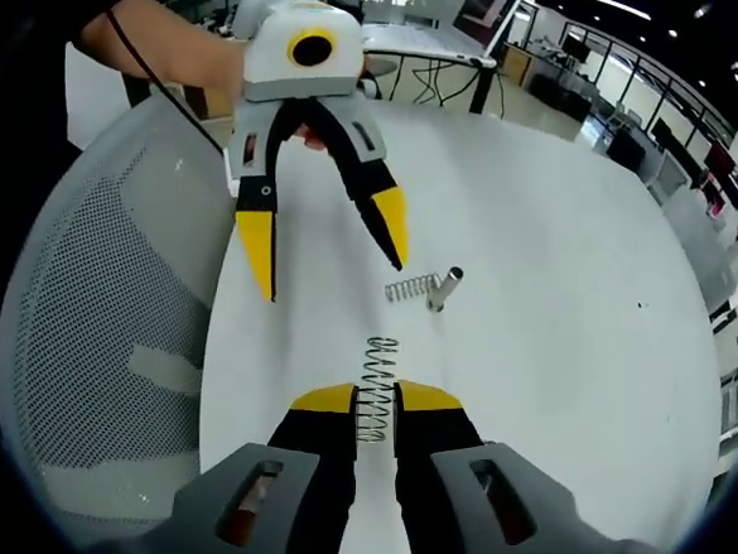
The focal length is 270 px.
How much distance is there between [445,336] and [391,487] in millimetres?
139

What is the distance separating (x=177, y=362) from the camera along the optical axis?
192 millimetres

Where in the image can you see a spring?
[380, 357]

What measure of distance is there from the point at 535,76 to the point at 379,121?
472.4cm

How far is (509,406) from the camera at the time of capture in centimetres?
19.5

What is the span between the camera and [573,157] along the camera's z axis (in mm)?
472

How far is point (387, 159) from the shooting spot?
35.4cm

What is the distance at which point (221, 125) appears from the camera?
193.9 cm

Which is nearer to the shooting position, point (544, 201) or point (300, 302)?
point (300, 302)

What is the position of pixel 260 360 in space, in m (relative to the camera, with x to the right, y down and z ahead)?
(-0.090, 0.070, 0.203)

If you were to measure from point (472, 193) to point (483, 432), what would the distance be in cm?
29.0

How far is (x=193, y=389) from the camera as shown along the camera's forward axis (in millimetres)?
202

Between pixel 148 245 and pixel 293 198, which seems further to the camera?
pixel 293 198

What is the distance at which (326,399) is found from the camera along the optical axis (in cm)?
9.3

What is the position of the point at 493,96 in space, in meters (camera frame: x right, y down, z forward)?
(1.673, -2.385, 2.681)

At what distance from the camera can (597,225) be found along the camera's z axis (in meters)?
0.342

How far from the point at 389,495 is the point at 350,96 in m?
0.295

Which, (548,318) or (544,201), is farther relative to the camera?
(544,201)
